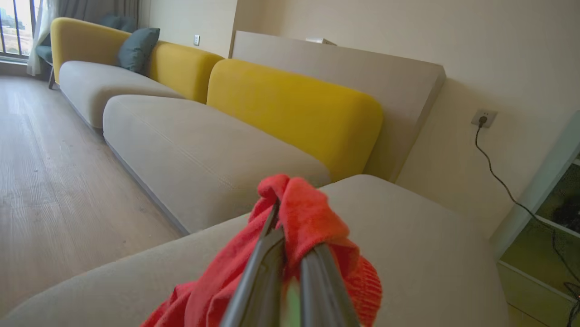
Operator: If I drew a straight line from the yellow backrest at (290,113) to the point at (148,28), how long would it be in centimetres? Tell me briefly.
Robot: Approximately 162.6 centimeters.
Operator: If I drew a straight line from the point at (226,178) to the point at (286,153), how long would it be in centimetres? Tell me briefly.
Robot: Approximately 30.0 centimeters.
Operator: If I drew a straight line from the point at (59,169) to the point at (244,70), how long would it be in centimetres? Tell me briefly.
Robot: Approximately 95.9 centimeters.
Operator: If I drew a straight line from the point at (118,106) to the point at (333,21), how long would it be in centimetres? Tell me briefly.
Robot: Approximately 130.0 centimeters.
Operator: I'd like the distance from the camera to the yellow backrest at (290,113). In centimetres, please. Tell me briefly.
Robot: Roughly 99.6 centimeters from the viewpoint.
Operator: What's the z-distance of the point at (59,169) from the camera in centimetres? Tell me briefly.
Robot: Approximately 94.7 centimeters.
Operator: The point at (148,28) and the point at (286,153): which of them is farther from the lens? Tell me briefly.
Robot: The point at (148,28) is further.
